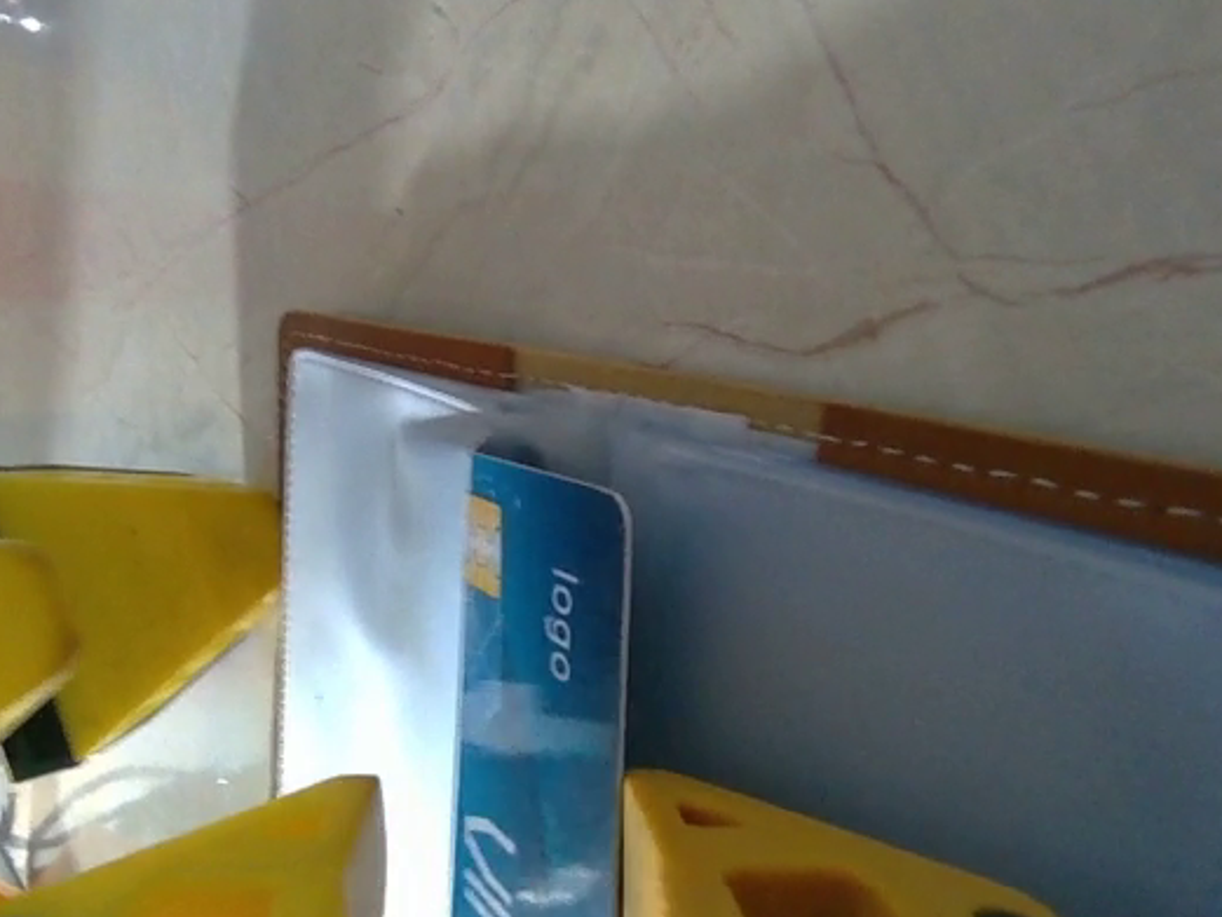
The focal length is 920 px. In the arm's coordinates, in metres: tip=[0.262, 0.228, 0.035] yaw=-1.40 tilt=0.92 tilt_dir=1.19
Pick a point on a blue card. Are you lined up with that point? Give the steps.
Blue card: at (540, 688)
Spot straight below the gripper: (524, 814)
Offset right in the picture ≈ 0.002 m
Offset up in the picture ≈ 0.014 m
Picture right, in the arm's axes = (cos(yaw), sin(yaw)) = (cos(-1.40), sin(-1.40)) = (0.170, -0.985)
Picture up, in the arm's axes = (-sin(yaw), cos(yaw)) = (0.985, 0.170)
Move = offset right · picture right + offset up · picture up = 0.002 · (0.170, -0.985) + 0.014 · (0.985, 0.170) = (0.014, 0.000) m
Target = tip + move = (0.262, 0.228) + (0.014, 0.000) = (0.276, 0.228) m
Distance to move = √(0.014² + 0.000²) = 0.014 m
Lined up (within 0.02 m)? 0.014 < 0.02, so yes
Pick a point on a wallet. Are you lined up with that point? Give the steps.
Wallet: at (1009, 477)
Spot straight below the gripper: (524, 814)
Offset right in the picture ≈ 0.041 m
Offset up in the picture ≈ 0.036 m
Picture right, in the arm's axes = (cos(yaw), sin(yaw)) = (cos(-1.40), sin(-1.40)) = (0.170, -0.985)
Picture up, in the arm's axes = (-sin(yaw), cos(yaw)) = (0.985, 0.170)
Move = offset right · picture right + offset up · picture up = 0.041 · (0.170, -0.985) + 0.036 · (0.985, 0.170) = (0.042, -0.034) m
Target = tip + move = (0.262, 0.228) + (0.042, -0.034) = (0.304, 0.194) m
Distance to move = √(0.042² + (-0.034)²) = 0.054 m
Lined up (within 0.02 m)? 0.054 ≥ 0.02, so no
